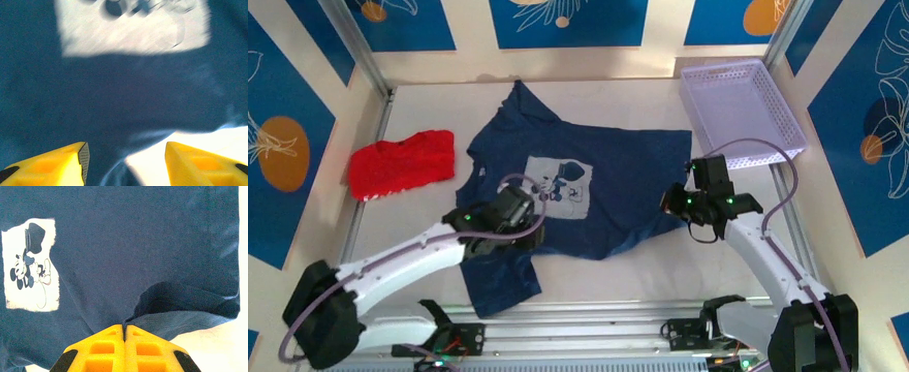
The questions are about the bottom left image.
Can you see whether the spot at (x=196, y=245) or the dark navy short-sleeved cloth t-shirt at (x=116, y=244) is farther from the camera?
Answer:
The dark navy short-sleeved cloth t-shirt at (x=116, y=244), by depth.
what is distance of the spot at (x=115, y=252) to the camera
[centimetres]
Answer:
Close to 21.6 centimetres.
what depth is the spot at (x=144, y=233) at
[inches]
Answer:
7.7 inches or so.
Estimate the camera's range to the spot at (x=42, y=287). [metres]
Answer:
It's about 0.290 metres away.
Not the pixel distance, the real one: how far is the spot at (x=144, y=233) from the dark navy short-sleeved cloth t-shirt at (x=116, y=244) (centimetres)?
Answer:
Just about 4.2 centimetres.
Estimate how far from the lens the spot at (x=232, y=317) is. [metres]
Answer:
0.148 metres.
